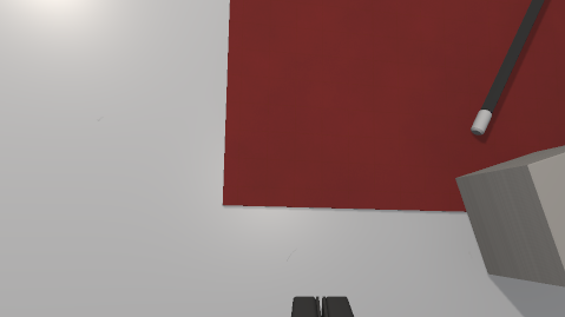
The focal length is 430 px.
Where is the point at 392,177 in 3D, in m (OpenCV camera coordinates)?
(0.058, 0.010, 0.229)

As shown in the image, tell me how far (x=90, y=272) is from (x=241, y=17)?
0.480 feet

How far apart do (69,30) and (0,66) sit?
35mm

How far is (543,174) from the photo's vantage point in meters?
0.184

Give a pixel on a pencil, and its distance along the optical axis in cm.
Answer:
[516, 47], 24.8 cm

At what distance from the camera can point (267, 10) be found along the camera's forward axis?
0.230 meters

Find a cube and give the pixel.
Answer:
(562,212)

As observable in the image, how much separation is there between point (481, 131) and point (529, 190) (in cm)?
5.7

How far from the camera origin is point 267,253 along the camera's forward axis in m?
0.212

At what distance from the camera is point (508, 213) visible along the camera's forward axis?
20.3 cm

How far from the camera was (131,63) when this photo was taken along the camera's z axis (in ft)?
0.702

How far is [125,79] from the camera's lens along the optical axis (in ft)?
0.696

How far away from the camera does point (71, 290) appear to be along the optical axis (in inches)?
7.60

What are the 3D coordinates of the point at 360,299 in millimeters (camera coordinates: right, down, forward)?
(39, 72, 217)

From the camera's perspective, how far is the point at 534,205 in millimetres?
186

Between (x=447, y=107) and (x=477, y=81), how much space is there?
25 mm
